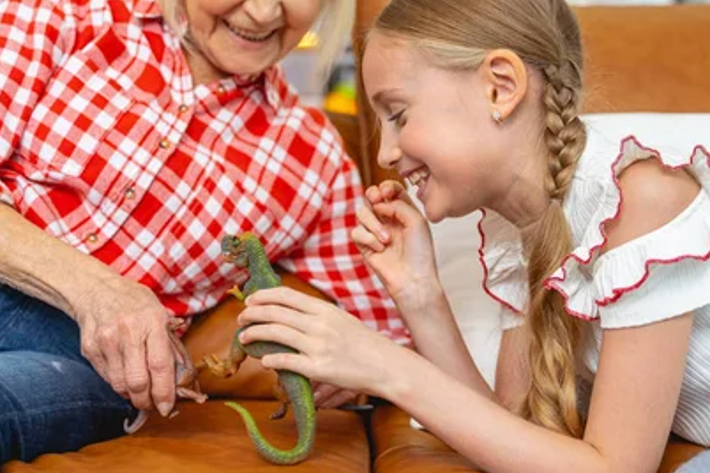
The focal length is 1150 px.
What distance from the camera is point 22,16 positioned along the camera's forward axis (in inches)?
55.6

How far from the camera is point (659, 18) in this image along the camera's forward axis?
5.89 feet

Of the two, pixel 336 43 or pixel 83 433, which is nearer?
pixel 83 433

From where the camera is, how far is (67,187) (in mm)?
1404

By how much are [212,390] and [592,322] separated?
1.84 feet

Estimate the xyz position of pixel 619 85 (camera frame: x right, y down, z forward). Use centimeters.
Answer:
(40, -23, 173)

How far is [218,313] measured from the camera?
154 cm

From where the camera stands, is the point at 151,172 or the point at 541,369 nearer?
the point at 541,369

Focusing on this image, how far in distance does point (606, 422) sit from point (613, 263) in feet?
0.48

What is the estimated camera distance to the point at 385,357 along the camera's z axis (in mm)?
1063

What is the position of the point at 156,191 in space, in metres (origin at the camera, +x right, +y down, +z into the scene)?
(-0.25, -0.06, 1.42)

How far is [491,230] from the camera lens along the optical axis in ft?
4.49

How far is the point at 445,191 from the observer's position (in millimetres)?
1178

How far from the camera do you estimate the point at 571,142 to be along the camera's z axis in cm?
116

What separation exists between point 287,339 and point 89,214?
18.1 inches

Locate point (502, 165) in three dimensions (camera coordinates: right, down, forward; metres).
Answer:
(0.15, -0.07, 1.17)

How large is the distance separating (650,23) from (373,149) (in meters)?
0.47

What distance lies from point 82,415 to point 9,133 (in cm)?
38

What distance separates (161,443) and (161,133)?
0.44 m

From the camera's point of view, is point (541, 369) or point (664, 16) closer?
point (541, 369)

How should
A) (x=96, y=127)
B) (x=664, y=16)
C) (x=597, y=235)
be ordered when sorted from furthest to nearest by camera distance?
(x=664, y=16) → (x=96, y=127) → (x=597, y=235)

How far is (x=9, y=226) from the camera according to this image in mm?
1270

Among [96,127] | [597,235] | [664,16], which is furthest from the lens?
[664,16]
